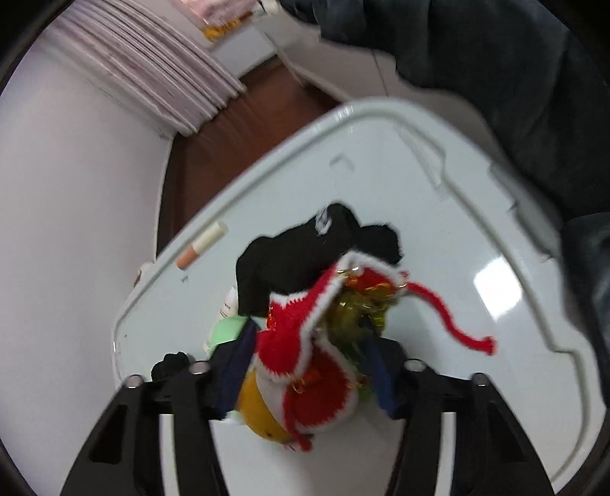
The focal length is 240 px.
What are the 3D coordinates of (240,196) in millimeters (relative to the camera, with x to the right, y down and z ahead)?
(-77, -78, 253)

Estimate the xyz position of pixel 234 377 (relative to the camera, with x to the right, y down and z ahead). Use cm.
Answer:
(-2.8, 4.4, 8.1)

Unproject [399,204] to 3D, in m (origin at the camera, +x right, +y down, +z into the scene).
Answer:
(0.072, -0.047, 0.170)

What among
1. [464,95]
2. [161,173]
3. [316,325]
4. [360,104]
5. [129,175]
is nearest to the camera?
[316,325]

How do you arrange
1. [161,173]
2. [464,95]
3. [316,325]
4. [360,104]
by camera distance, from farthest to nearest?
[161,173] → [360,104] → [464,95] → [316,325]

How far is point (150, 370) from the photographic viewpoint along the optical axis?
0.851 ft

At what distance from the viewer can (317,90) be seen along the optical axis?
0.918 metres

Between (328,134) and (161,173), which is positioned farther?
(161,173)

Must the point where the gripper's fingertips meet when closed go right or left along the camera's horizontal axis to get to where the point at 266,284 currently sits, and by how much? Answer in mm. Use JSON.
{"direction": "left", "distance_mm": 30}

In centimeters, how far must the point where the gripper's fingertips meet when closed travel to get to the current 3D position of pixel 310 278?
2.9

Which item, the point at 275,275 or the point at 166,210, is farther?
the point at 166,210

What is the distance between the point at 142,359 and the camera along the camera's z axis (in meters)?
0.276

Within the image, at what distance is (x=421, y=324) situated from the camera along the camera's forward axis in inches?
5.43

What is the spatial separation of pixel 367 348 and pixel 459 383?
45 mm

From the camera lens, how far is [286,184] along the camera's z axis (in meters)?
0.230

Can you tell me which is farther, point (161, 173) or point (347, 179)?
point (161, 173)

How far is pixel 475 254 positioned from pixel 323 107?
3.251ft

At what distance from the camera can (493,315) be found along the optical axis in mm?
115

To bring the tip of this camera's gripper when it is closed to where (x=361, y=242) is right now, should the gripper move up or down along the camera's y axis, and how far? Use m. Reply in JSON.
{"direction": "up", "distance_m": 0.049}

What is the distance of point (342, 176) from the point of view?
0.661 feet

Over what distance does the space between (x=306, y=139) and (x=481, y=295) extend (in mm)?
222

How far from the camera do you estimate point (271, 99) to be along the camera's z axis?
1.090 meters

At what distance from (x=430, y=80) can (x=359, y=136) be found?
0.103m

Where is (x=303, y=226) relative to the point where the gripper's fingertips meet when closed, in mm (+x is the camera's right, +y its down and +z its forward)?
(-4, -61, 21)

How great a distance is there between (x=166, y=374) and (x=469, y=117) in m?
0.399

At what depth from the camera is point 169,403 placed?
0.195 ft

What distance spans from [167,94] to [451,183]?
5.875 feet
